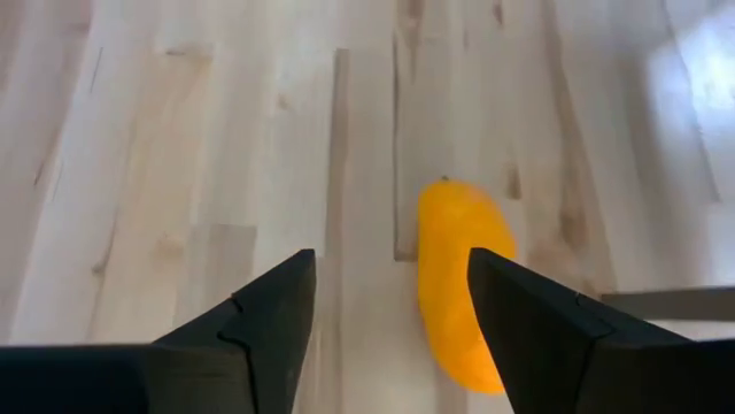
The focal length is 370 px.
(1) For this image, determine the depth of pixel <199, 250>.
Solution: 23.0 centimetres
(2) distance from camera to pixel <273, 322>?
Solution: 7.0 centimetres
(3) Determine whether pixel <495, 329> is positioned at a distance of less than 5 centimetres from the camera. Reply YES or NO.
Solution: NO
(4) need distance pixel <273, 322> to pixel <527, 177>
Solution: 23.2 centimetres
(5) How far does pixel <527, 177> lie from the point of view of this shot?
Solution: 25.8 centimetres
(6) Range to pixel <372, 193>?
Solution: 24.8 centimetres
